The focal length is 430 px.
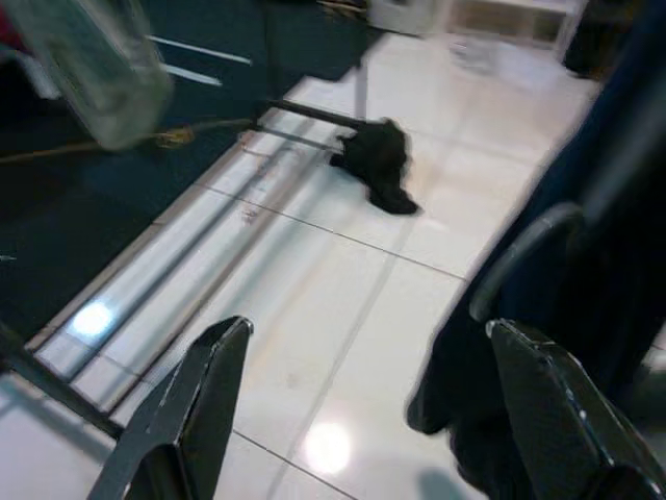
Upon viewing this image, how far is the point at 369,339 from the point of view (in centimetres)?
95.2

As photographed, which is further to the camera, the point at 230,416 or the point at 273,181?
the point at 273,181

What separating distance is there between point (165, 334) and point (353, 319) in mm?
429

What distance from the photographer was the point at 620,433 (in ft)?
0.230

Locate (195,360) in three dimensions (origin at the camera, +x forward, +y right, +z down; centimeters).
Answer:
(8.6, -2.9, 2.3)

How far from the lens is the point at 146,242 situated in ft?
3.689

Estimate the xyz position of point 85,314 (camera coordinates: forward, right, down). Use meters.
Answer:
(0.987, -0.591, 0.151)

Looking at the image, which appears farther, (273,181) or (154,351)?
(273,181)

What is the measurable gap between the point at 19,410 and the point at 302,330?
1.955ft

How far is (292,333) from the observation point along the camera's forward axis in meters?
0.963

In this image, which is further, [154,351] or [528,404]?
[154,351]

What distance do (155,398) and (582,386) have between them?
0.259 feet

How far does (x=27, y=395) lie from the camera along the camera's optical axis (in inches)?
34.45

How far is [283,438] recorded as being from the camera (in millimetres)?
826

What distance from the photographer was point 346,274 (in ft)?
3.514

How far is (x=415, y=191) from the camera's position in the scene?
1288 millimetres

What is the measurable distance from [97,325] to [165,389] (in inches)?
40.94

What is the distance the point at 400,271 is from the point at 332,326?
236mm

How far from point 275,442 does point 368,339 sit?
0.290 metres

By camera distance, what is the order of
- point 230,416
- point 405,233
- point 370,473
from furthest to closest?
1. point 405,233
2. point 370,473
3. point 230,416

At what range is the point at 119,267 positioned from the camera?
107.2 cm

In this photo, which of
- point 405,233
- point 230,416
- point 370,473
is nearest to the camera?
point 230,416

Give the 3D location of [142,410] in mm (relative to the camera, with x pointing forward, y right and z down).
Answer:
(74, -34, 28)
